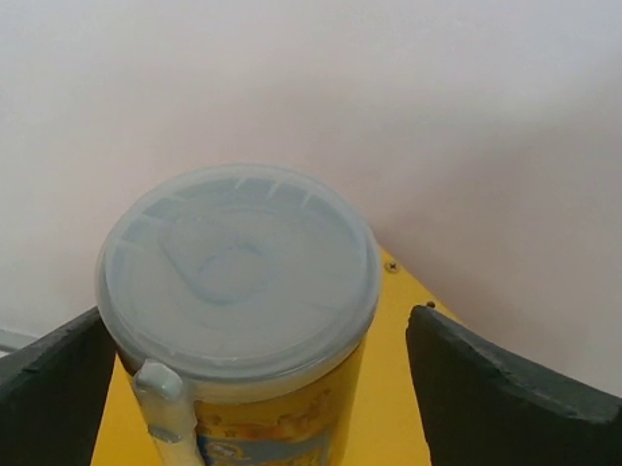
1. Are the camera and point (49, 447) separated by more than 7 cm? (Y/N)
Y
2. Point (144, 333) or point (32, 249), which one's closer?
point (144, 333)
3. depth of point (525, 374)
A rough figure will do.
10 cm
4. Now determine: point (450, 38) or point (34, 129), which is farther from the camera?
point (34, 129)
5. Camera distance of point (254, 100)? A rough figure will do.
36 cm
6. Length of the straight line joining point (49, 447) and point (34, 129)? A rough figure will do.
39 cm
